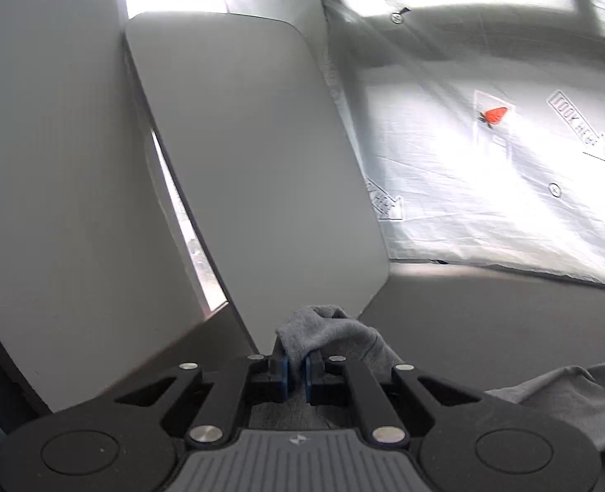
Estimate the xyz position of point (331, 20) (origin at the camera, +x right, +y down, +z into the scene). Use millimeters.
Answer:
(65, -494, 544)

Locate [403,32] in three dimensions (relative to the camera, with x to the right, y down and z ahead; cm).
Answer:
(19.9, -42.7, 48.4)

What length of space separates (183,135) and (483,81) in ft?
1.716

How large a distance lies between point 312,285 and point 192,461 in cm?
41.8

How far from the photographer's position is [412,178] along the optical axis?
623mm

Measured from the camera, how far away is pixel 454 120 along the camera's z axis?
0.521 meters

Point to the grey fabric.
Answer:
[567, 393]

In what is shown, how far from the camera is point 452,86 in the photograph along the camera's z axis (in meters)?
0.490

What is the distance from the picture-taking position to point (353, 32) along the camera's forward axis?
537 mm

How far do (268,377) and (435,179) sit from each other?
1.995ft

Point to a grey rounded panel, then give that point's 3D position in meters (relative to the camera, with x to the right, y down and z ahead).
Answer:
[252,169], at (-0.066, -0.103, 0.404)

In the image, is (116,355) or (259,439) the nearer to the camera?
(259,439)

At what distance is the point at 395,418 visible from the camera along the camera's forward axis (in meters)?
0.062

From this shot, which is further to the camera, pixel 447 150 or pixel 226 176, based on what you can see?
pixel 447 150

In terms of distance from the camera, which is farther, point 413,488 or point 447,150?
point 447,150

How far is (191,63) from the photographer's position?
0.355 metres

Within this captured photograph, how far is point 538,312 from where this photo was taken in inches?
16.59

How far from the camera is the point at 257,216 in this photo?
39.9 cm

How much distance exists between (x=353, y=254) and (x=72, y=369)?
20.49 inches
